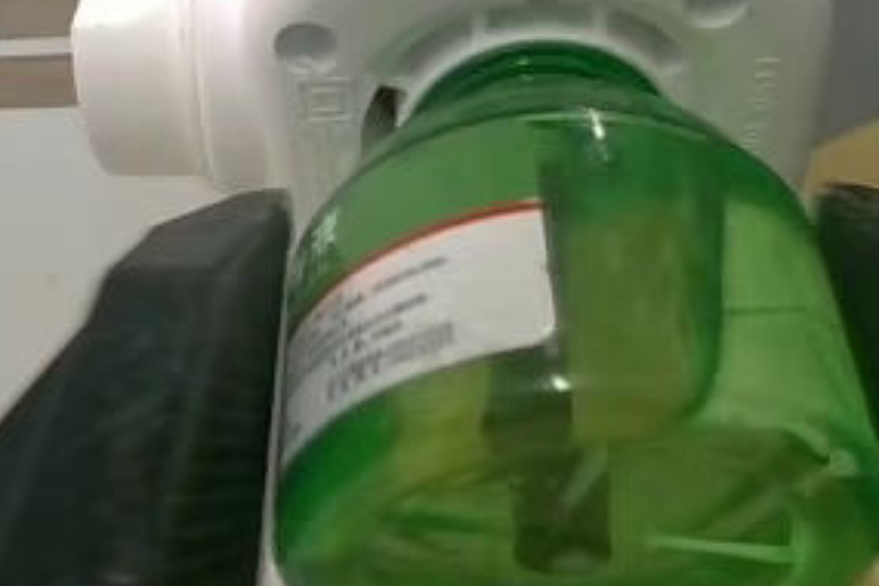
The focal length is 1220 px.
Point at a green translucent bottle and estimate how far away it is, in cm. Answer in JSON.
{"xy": [578, 448], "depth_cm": 7.3}
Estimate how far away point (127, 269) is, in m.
0.079
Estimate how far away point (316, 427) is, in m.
0.079
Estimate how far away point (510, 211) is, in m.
0.078
